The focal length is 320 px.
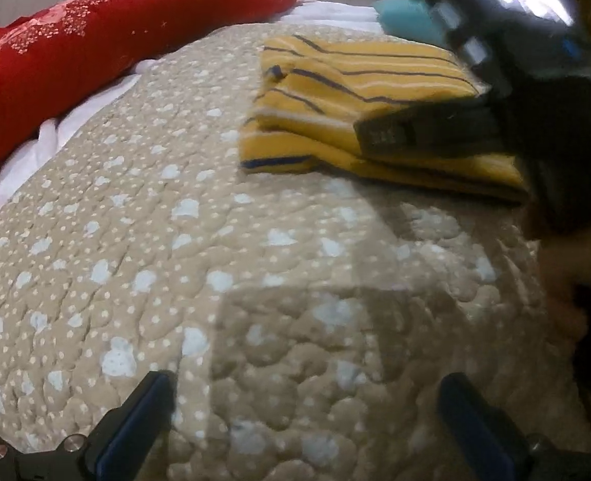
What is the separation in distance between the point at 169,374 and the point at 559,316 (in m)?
0.164

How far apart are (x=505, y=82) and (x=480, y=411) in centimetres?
9.7

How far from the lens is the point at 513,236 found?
0.170 meters

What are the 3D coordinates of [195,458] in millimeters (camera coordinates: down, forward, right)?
(76, 88, -37)

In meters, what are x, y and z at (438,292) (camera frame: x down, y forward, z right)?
(0.023, 0.138, 0.068)

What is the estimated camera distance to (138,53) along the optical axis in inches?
14.65

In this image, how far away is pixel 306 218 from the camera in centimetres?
16.7

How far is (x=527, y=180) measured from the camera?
0.249 feet

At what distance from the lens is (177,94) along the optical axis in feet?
0.954

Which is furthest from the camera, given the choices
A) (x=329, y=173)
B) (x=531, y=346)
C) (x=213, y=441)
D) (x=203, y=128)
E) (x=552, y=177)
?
(x=203, y=128)

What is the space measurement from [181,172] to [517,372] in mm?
225

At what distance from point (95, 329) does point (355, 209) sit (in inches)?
5.79

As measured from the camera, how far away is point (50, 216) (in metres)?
0.163

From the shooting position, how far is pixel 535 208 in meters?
0.102

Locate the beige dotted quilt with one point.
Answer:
[166, 266]

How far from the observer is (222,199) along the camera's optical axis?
17.7 cm

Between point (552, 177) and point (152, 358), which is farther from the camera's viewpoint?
point (152, 358)
